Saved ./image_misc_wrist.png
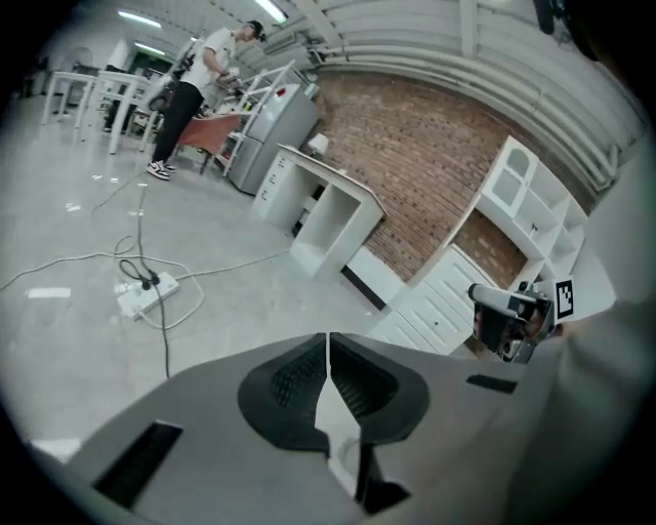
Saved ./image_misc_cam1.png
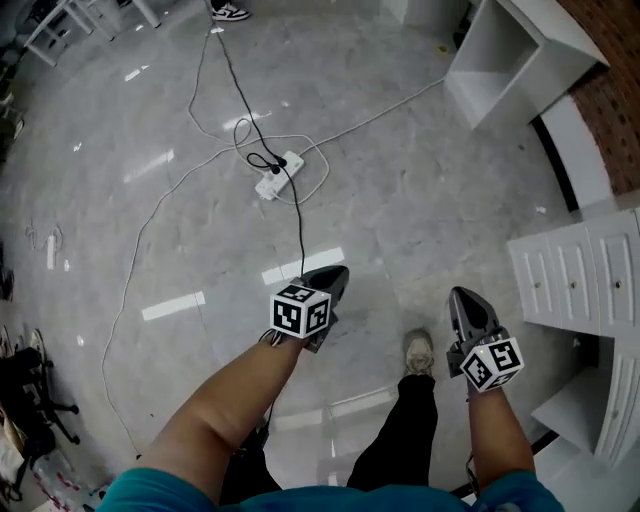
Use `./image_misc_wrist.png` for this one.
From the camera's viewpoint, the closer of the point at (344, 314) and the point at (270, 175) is the point at (344, 314).
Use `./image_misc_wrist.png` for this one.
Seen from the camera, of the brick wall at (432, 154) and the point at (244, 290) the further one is the brick wall at (432, 154).
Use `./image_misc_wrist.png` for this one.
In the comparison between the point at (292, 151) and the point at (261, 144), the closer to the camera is the point at (292, 151).
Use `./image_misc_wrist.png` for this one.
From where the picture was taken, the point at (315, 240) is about 1.4 metres away.
